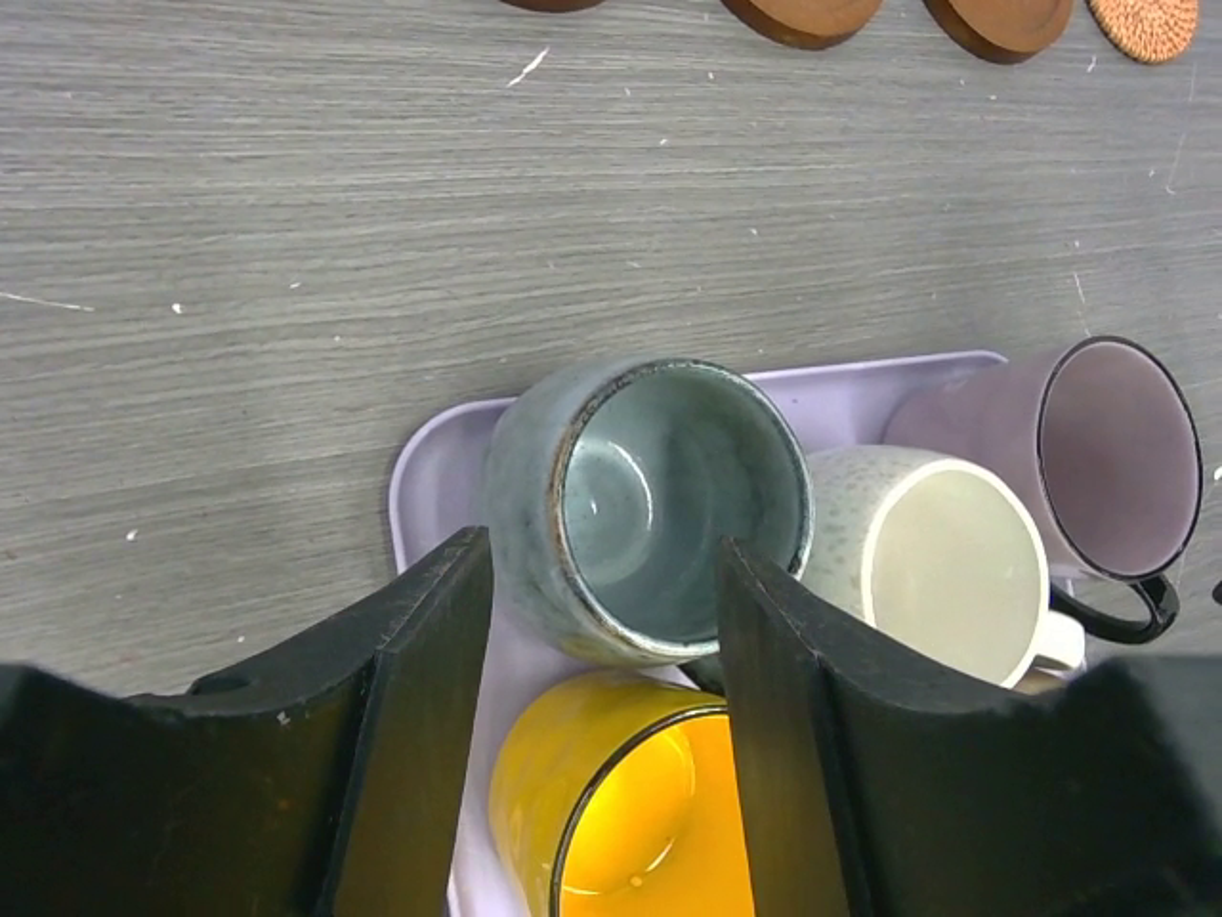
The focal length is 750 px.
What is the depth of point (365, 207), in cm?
26.3
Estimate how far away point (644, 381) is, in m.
0.214
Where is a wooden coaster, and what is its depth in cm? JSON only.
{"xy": [999, 29], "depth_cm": 38.1}
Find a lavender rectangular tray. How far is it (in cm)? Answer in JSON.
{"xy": [837, 405], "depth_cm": 32.9}
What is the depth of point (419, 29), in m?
0.276
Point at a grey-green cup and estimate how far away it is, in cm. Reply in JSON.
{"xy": [625, 463], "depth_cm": 27.3}
